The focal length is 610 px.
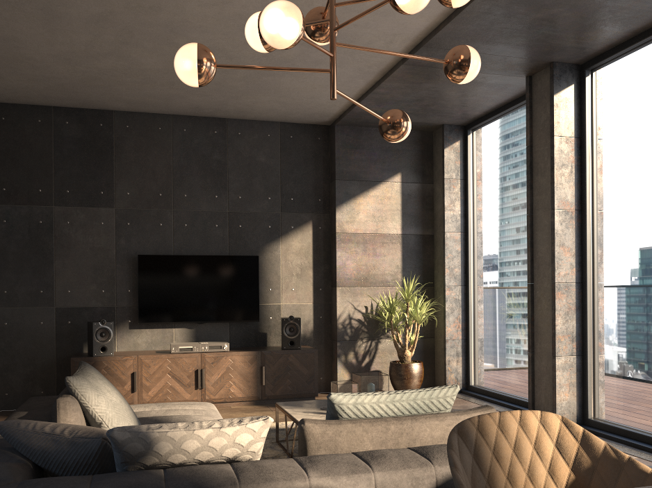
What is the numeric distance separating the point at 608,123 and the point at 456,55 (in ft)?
7.67

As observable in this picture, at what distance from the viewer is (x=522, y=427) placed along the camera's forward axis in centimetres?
152

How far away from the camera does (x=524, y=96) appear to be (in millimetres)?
5950

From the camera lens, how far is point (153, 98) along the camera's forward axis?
6.12 meters

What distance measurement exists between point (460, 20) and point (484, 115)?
2.42 m

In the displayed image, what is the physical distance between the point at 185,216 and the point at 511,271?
3.43 m

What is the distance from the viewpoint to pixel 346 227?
690 cm

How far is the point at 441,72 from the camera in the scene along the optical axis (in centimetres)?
536

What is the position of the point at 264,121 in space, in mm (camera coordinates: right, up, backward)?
(-682, 1346, -6932)

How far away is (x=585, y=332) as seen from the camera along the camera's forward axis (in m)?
4.99

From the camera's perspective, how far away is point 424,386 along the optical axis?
702cm

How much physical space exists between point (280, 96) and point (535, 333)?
3.27m

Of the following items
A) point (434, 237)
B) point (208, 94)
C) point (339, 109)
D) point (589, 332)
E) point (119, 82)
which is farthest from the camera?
point (434, 237)

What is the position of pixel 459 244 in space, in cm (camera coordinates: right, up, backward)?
(149, 0, -691)

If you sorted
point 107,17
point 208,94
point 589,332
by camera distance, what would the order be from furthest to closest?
point 208,94 > point 589,332 > point 107,17

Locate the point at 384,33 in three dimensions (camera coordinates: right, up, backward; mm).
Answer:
(429, 1549, -4685)

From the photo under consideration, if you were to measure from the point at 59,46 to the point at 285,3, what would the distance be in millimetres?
3012

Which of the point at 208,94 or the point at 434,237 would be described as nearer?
the point at 208,94

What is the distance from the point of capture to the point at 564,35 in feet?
15.2

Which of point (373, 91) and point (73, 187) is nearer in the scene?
point (373, 91)

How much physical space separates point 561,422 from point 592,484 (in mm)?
165

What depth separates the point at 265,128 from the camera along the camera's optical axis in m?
6.93

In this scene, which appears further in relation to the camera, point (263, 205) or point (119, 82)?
point (263, 205)
